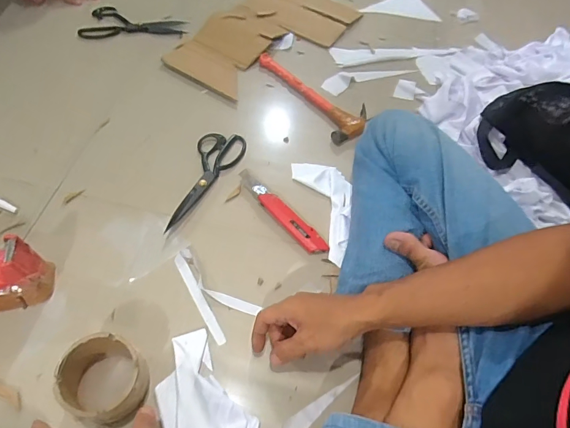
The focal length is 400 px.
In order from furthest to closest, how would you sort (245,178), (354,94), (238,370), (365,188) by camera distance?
(354,94)
(245,178)
(365,188)
(238,370)

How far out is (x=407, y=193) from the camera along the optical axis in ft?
1.824

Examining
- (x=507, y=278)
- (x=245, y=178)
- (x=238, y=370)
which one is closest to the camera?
(x=507, y=278)

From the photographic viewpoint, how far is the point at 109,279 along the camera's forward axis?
1.814 ft

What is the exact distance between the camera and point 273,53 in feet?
2.835

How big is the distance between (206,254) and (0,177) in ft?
1.195

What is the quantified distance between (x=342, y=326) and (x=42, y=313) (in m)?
0.391

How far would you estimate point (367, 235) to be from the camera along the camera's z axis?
540mm

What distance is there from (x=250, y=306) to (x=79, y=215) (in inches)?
11.61

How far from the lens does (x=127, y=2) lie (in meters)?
1.030

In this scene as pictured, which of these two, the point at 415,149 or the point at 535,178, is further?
the point at 535,178

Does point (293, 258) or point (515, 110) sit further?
point (515, 110)

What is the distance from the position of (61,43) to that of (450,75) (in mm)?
828

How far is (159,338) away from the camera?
0.518 meters

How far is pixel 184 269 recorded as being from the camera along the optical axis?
1.873 feet

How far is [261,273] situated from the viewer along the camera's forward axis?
1.906 ft

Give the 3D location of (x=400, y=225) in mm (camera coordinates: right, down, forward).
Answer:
(154, 16, 535)

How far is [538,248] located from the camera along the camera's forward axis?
393mm

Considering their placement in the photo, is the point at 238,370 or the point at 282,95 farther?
the point at 282,95

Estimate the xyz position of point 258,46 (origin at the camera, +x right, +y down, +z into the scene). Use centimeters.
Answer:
(-5.7, -35.8, 85.8)

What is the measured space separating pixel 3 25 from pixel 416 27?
0.954 metres

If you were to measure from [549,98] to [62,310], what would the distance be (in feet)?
2.692

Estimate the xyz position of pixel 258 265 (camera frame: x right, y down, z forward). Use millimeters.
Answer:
(-39, 75, 588)
